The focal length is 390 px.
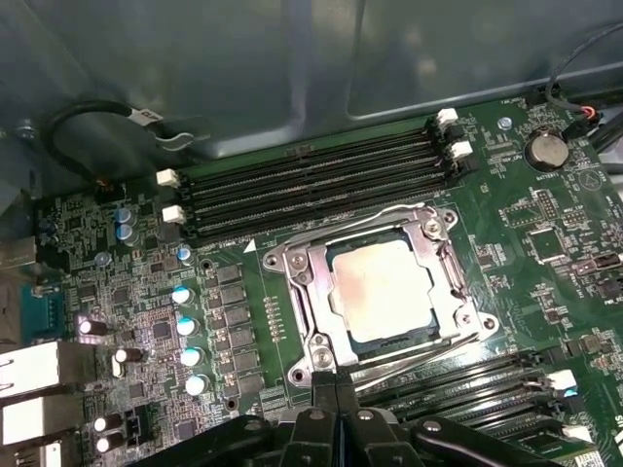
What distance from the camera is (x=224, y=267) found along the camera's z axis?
187mm

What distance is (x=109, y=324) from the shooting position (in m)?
0.183

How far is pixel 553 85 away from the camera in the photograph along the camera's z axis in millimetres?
208

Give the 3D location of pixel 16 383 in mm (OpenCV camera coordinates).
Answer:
(-113, 56, 147)

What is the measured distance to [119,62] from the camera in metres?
0.142

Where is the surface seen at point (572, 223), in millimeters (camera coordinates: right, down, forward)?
(139, -8, 202)

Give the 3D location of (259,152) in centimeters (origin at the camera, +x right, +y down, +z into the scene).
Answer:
(-2.7, -4.7, 21.1)

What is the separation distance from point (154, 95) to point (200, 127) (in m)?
0.031

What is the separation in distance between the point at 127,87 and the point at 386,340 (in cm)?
15.4

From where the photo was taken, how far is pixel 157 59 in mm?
145

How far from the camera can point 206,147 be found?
20.5 centimetres

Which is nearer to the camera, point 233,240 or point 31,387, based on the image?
point 31,387

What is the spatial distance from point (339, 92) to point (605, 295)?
166mm

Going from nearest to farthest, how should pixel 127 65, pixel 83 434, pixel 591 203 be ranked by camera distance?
pixel 127 65 < pixel 83 434 < pixel 591 203

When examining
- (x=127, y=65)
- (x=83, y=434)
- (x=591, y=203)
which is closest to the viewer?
(x=127, y=65)

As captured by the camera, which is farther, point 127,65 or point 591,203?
point 591,203

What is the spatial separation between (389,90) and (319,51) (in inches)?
2.05

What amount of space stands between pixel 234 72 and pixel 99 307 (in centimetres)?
12.7

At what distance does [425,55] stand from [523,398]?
0.161 m

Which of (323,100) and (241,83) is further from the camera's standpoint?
(323,100)

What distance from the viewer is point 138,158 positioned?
0.637 ft

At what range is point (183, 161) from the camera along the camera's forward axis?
0.207 meters

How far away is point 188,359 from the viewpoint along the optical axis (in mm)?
171
